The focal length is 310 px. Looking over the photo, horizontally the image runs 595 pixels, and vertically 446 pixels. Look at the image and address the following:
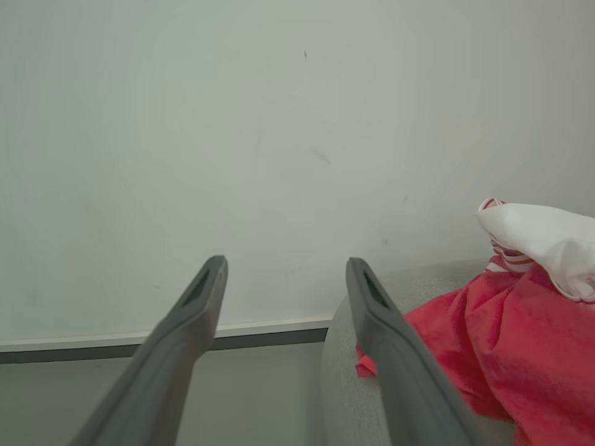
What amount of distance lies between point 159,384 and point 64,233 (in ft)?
2.166

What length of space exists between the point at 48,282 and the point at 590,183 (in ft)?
3.700

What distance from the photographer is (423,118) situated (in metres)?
0.532

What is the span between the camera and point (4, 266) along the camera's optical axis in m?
0.587

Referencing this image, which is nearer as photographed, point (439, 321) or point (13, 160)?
point (439, 321)

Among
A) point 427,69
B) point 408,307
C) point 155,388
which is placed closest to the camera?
point 155,388

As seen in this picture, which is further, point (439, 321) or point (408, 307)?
point (408, 307)

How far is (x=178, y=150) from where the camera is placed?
0.525 metres

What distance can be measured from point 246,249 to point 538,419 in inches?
20.28

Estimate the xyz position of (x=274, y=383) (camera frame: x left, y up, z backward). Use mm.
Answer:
(50, -342, -617)

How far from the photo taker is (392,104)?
52.0 centimetres

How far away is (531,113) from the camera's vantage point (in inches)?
21.17

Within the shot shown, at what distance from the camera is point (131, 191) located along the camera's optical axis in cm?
54.7

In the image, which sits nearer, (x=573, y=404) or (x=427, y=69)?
(x=573, y=404)

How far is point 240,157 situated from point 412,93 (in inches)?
12.00

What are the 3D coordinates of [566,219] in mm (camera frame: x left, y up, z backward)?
(-203, 3, -226)

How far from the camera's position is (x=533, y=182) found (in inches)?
23.17

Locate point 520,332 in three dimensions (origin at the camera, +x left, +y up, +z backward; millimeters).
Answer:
(-141, -69, -185)

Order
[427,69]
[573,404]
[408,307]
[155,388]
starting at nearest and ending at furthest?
[155,388] < [573,404] < [408,307] < [427,69]

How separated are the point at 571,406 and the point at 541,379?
0.018 meters

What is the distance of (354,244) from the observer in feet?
2.036

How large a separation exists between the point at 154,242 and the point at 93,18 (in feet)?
1.206

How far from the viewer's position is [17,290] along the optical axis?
61.0 centimetres
